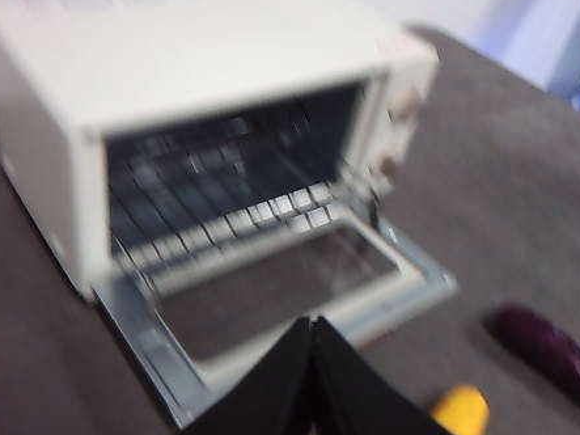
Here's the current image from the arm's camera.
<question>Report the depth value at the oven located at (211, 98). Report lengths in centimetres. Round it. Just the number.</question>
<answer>44</answer>
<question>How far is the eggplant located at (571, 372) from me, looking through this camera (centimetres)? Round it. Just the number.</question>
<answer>53</answer>
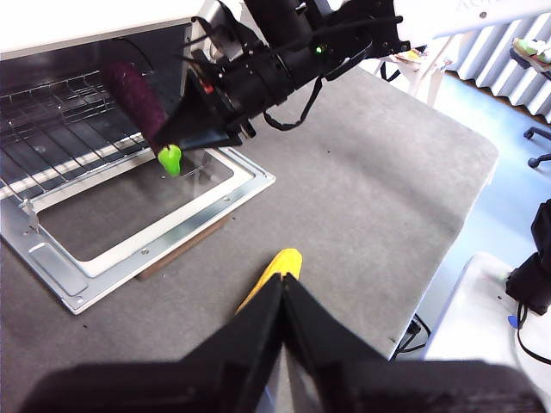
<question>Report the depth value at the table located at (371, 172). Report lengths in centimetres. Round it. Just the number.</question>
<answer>68</answer>
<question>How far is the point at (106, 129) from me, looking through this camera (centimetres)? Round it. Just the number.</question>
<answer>55</answer>
